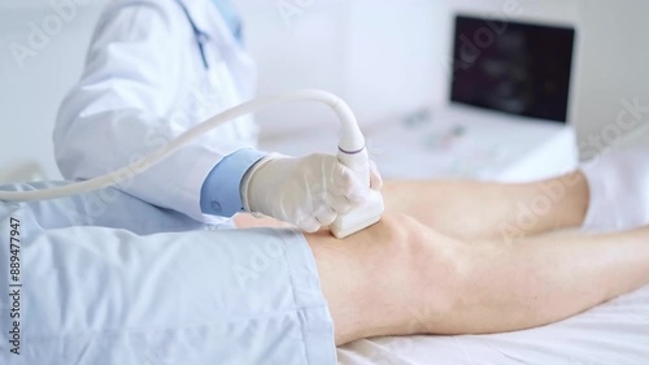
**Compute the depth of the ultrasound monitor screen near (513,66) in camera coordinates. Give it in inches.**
88.4

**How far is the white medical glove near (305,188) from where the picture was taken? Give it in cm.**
97.9

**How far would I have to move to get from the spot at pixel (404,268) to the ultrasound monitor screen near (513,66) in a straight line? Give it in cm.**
129.8

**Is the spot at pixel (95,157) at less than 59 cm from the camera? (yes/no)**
no

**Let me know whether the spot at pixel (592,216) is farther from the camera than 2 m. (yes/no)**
no

